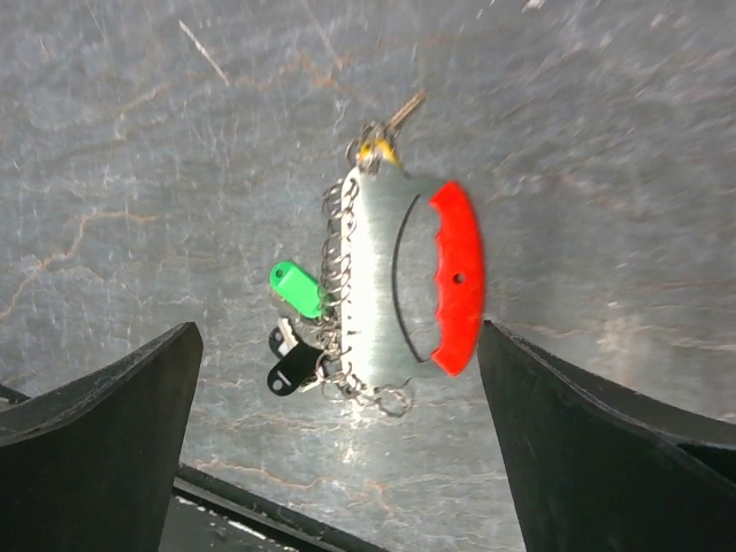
(1) Figure out whether the surface at [60, 319] or the surface at [583, 411] is nearer the camera.
a) the surface at [583, 411]
b) the surface at [60, 319]
Solution: a
(2) Figure out whether the surface at [395, 116] or the surface at [74, 204] is nearer the camera.
a) the surface at [395, 116]
b) the surface at [74, 204]
Solution: a
(3) Figure out whether the surface at [217, 477] or the surface at [627, 158] is nearer the camera.
a) the surface at [627, 158]
b) the surface at [217, 477]
Solution: a
(4) Say the depth of the surface at [392, 92].
a) 56.5 cm
b) 17.8 cm
c) 31.7 cm
Solution: c
(5) Between the surface at [395, 116] and the surface at [60, 319], how far is it?
a) 48.7 cm
b) 33.2 cm
c) 22.7 cm
d) 15.5 cm
Solution: b
(6) What's the 3D distance the surface at [217, 477] to the surface at [583, 411]?
a) 23.1 cm
b) 34.3 cm
Solution: b
